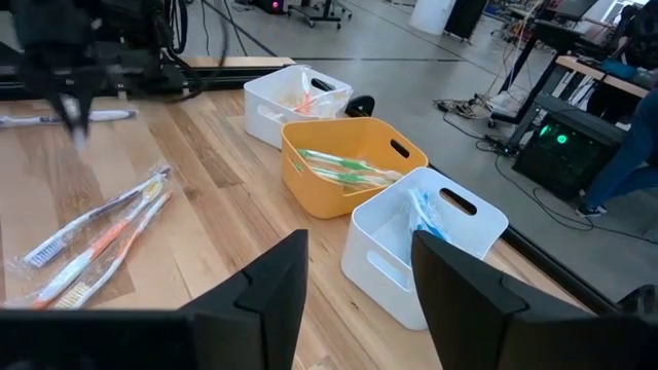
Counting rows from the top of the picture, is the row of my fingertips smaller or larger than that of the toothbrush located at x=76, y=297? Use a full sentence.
The row number is smaller for the fingertips.
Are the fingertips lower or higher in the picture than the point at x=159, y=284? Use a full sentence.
In the picture, the fingertips appear higher than the point at x=159, y=284.
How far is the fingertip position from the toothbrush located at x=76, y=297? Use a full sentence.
The gap between the jaw tips and the toothbrush located at x=76, y=297 is about 0.317 m.
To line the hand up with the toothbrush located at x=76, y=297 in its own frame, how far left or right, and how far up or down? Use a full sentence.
The alignment correction needed for the toothbrush located at x=76, y=297 in the tool frame is 0.240 m left and 0.144 m down.
